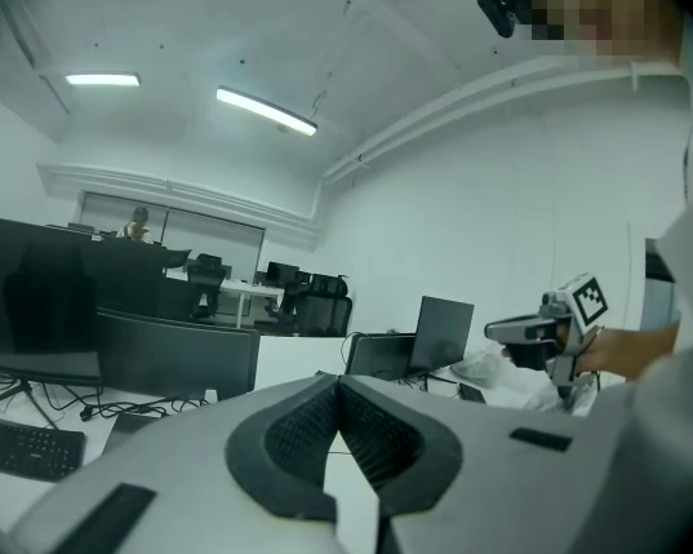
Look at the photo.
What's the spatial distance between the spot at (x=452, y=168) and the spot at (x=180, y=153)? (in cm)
397.3
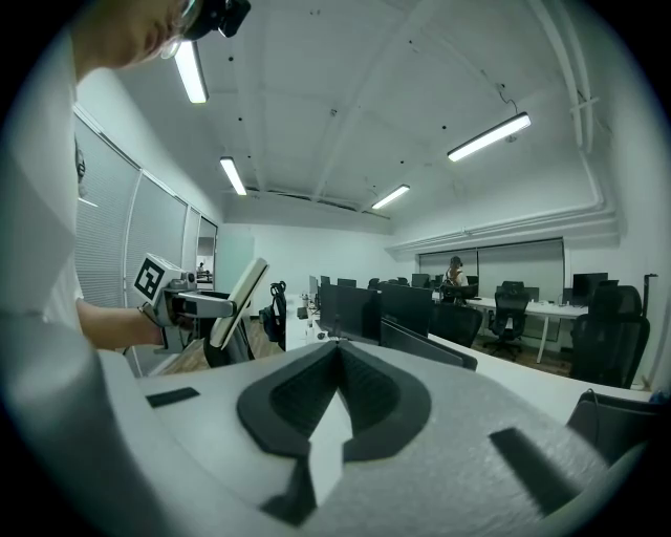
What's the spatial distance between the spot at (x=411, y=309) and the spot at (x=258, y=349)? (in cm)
254.7
